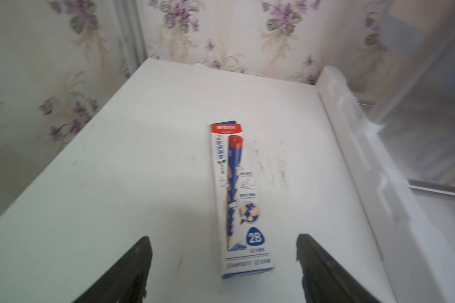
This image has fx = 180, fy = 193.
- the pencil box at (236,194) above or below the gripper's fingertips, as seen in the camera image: above
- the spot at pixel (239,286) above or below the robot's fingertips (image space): below
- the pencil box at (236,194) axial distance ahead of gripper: 8.8 cm
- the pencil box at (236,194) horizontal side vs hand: right
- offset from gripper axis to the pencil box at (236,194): right 1.1 cm, down 4.8 cm
